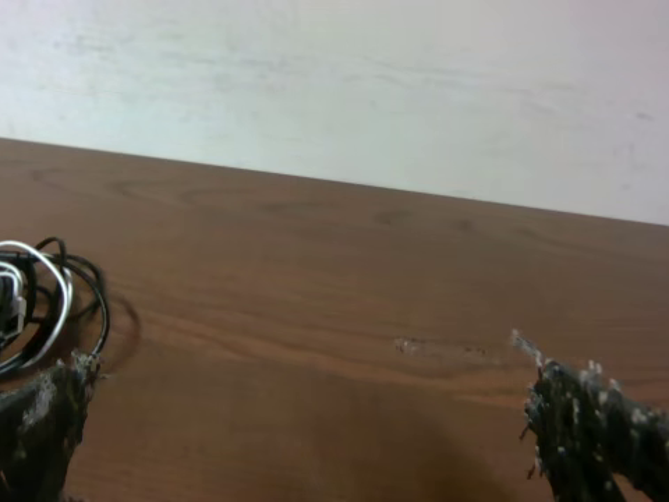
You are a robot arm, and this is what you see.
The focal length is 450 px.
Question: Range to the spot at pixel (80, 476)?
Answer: 23.5 cm

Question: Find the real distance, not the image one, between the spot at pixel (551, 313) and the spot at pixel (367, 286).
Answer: 16.3 cm

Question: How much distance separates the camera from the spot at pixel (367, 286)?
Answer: 41.5 cm

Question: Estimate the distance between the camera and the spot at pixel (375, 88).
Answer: 54.5 cm

